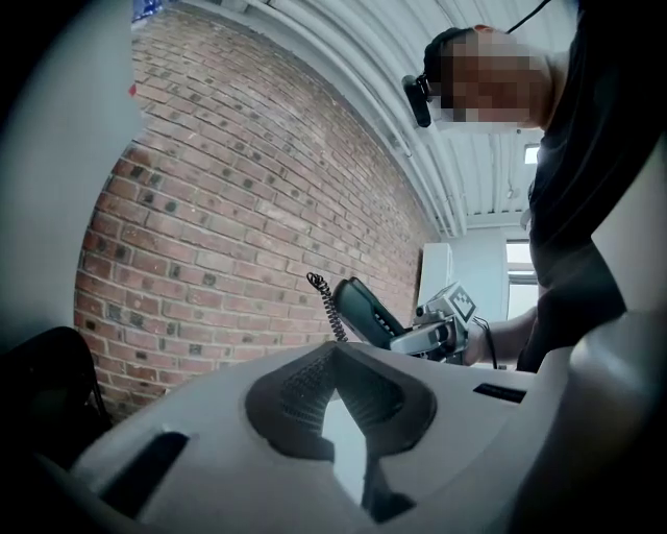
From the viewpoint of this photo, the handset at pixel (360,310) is two hundred four millimetres away.
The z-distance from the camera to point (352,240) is eight hundred seventy-six millimetres.
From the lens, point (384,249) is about one thousand one hundred thirteen millimetres away.
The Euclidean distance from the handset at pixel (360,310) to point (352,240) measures seven hundred five millimetres.
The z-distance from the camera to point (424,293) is one thousand four hundred fifty millimetres.
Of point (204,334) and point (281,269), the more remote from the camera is point (281,269).
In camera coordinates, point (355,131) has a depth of nine hundred seventeen millimetres.
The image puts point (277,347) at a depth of five hundred seventy-seven millimetres.
